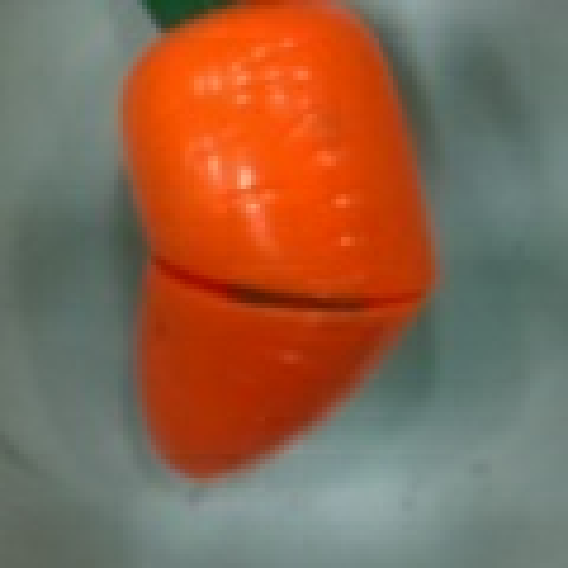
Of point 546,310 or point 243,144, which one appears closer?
point 243,144

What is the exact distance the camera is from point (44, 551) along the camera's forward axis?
0.105 meters

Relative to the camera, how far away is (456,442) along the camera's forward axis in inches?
4.77

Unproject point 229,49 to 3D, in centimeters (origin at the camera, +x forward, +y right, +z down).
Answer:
(7.7, -0.8, -2.8)

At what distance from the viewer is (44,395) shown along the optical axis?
0.369 feet

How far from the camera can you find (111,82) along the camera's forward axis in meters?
0.103

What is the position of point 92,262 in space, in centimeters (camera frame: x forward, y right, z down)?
(11.1, -3.3, -0.7)

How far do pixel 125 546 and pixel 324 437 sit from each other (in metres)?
0.036

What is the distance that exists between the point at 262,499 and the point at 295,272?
0.059m

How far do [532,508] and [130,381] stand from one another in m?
0.069

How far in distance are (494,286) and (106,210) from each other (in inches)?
2.45

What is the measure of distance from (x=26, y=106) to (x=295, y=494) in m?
0.074

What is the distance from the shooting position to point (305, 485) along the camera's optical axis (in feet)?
0.405

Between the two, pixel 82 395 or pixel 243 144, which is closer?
pixel 243 144

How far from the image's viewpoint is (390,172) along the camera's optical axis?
0.266 feet

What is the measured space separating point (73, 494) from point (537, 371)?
77 millimetres

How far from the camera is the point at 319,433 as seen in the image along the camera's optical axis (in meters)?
0.123

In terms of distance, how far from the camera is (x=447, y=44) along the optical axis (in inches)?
4.20

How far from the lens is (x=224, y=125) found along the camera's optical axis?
0.077 m

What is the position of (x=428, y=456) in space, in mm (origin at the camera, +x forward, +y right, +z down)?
(122, 21, 25)
